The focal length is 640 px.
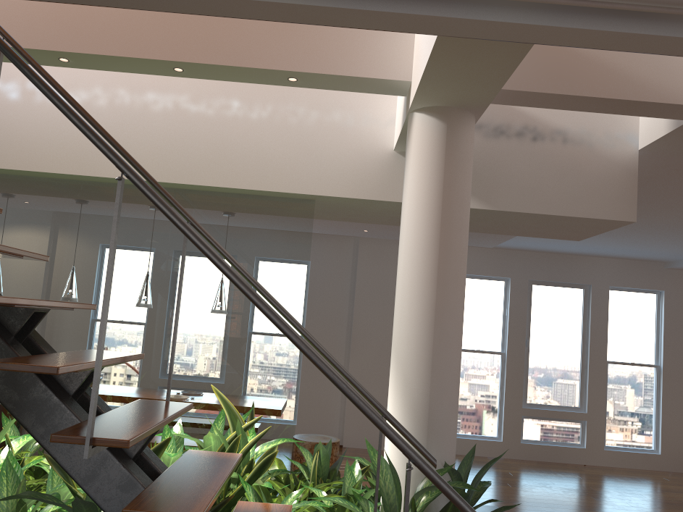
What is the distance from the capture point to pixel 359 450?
26.4 feet

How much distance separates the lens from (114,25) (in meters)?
3.08

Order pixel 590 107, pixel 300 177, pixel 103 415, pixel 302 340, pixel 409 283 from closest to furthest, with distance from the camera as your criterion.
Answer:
pixel 302 340 → pixel 103 415 → pixel 409 283 → pixel 590 107 → pixel 300 177

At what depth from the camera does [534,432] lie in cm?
842

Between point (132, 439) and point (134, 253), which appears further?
point (134, 253)

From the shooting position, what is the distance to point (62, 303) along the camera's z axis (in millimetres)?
2091

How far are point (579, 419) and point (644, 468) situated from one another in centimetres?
102

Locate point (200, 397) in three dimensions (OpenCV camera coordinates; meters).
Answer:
(-0.83, 0.83, 3.80)

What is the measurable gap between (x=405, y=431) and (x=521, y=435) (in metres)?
6.60

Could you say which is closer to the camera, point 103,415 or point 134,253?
point 103,415

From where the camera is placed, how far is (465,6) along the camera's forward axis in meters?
1.55

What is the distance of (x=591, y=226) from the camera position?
4071 millimetres

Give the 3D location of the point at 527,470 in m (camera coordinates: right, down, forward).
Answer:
(2.21, 2.54, 7.65)

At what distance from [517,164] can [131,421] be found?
2771mm

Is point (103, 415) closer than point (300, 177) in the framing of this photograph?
Yes

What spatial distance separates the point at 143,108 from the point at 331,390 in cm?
533

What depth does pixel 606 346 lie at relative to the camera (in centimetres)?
848

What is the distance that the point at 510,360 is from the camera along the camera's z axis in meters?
8.44

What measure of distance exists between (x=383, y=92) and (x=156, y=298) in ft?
5.94

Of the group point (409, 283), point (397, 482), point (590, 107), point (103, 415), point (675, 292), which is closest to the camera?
point (103, 415)

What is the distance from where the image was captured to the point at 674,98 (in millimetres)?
3109

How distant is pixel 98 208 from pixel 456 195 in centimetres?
221

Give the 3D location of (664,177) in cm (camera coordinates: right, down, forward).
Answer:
(222, -54, 441)
